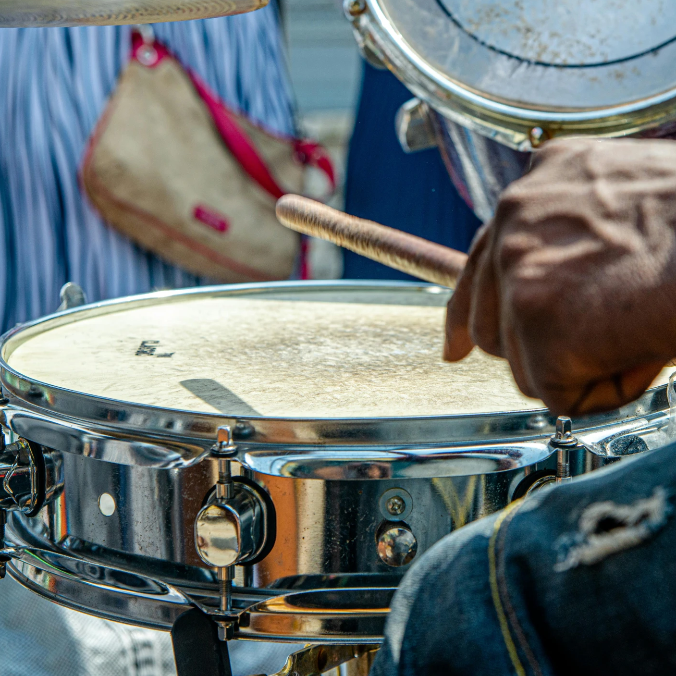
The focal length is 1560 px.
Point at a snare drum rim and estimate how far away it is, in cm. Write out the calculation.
Location: (266, 431)
Edge pixels: (4, 379), (663, 405)
Apparent size = sqrt((663 - 4)^2 + (405 - 379)^2) = 660 px
True size ≈ 31.4 cm
Depth = focal length * true size / apparent size = 1560 * 31.4 / 660 = 74.2 cm
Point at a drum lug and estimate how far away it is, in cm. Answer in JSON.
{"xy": [8, 479], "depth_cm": 78.6}
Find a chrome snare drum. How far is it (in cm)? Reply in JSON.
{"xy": [269, 455], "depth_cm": 73.0}
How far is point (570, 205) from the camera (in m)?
0.609
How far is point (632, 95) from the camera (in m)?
0.985
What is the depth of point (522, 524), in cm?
60.4
